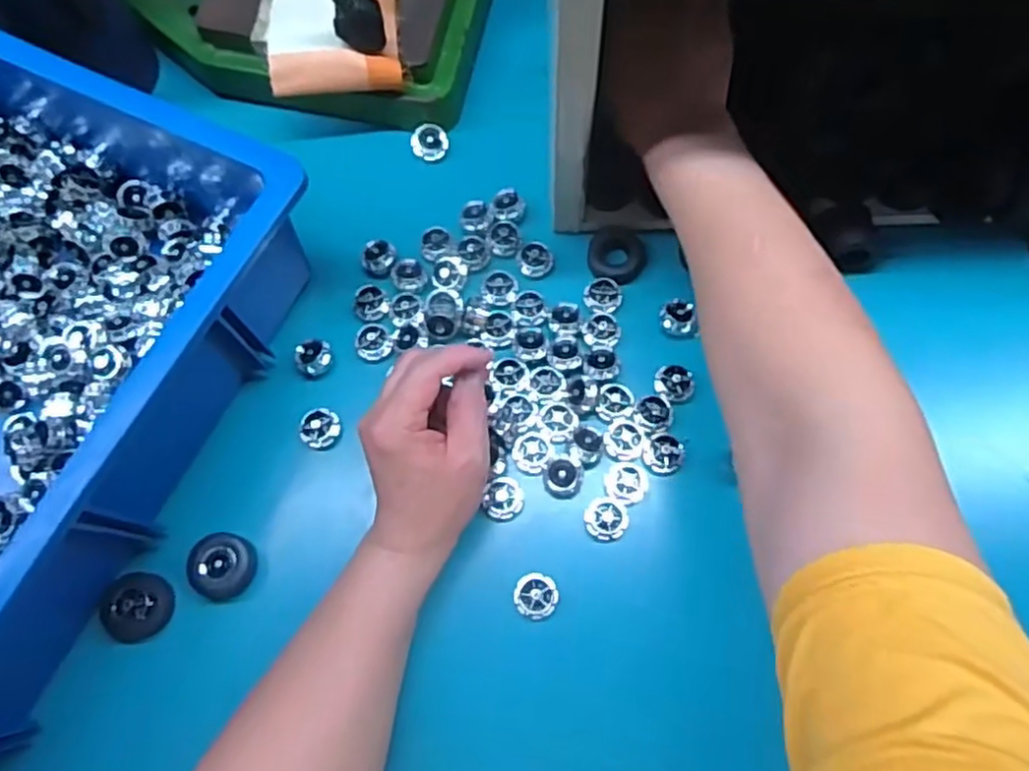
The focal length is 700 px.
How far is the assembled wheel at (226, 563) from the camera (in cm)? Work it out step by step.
Opposite edges: (186, 565), (257, 565)
Real span ≈ 4.4 cm
Apparent span = 257 - 186 = 71 px
Depth = focal length × real span / apparent span = 700 × 4.4 / 71 = 43.4 cm
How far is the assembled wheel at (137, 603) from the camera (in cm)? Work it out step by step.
Opposite edges: (99, 607), (175, 607)
Real span ≈ 4.5 cm
Apparent span = 175 - 99 = 76 px
Depth = focal length × real span / apparent span = 700 × 4.5 / 76 = 41.4 cm
